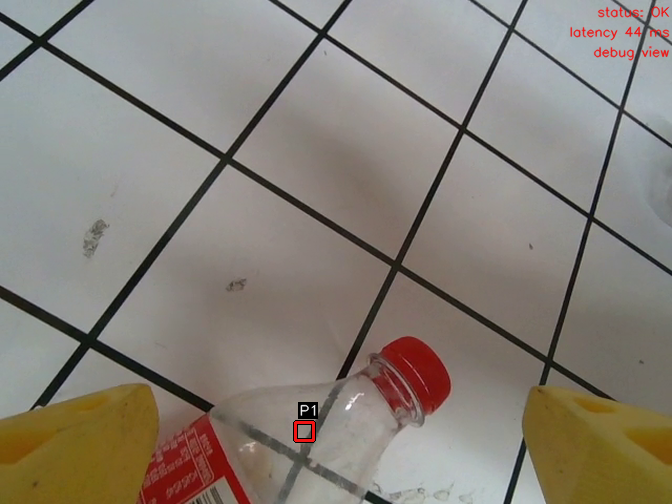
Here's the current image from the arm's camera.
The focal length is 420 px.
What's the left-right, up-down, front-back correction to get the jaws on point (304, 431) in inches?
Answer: I'd say 0.6 in to the left, 3.0 in down and 2.3 in forward.
